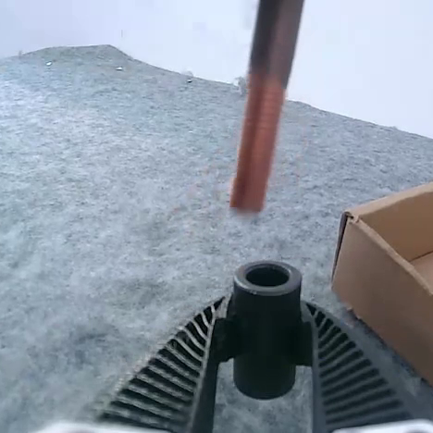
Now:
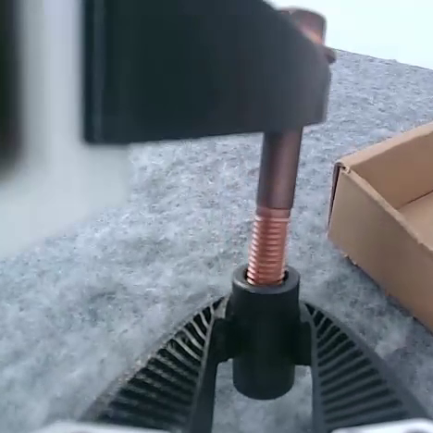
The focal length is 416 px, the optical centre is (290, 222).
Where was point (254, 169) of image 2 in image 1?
[257, 219]
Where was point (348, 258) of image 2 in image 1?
[352, 312]
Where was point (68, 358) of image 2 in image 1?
[49, 402]
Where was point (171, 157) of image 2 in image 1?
[174, 203]
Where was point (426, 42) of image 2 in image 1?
[425, 112]
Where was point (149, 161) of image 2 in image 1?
[152, 205]
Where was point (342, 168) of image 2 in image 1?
[350, 218]
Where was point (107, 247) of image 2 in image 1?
[102, 286]
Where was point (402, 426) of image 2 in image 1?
on the gripper
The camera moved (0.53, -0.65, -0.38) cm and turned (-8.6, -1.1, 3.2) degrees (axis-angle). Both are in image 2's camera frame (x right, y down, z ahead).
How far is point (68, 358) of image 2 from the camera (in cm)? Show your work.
In image 1: (49, 402)
Lens distortion: small
Corrected for the turn = (49, 402) rotated by (8.6, 1.1, -3.2) degrees = (80, 342)
Disparity in y = 342 - 358 = -16 px
Pixels from centre = 342 - 222 = 120 px
Depth = (focal length * move down - pixels from centre * move ahead) / disparity = (416 * (-0.65) - 120 * (-0.38)) / (-16) = (-270.4 - (-45.6)) / (-16) = -224.8 / (-16) = 14.1 cm
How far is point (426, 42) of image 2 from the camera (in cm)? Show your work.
In image 1: (425, 112)
Lens distortion: small
Corrected for the turn = (425, 112) rotated by (8.6, 1.1, -3.2) degrees = (433, 33)
Disparity in y = 33 - 42 = -9 px, too small to triangulate
Depth by eye: about 37.1 cm
